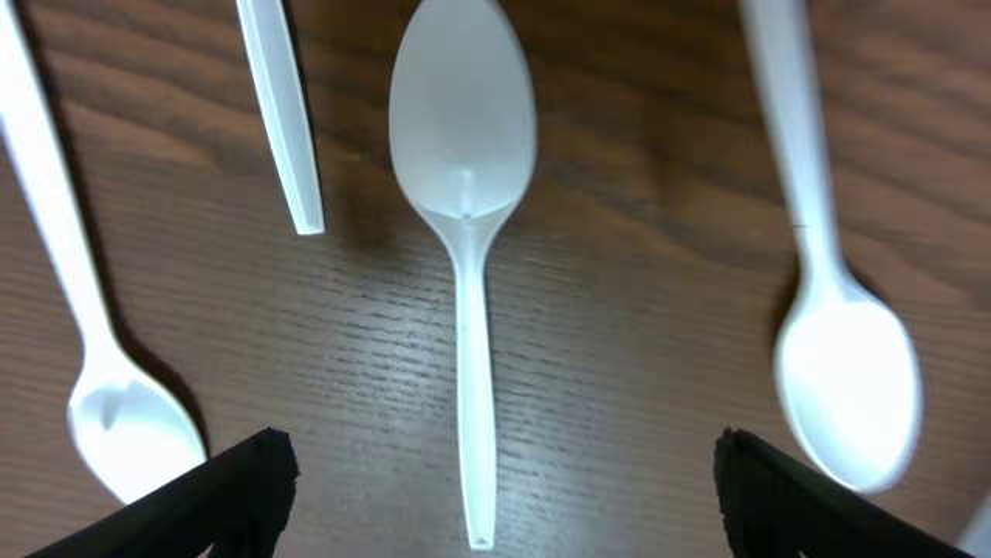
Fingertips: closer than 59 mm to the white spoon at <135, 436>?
No.

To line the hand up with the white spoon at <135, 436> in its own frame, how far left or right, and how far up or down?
Left: 112 mm and down: 40 mm.

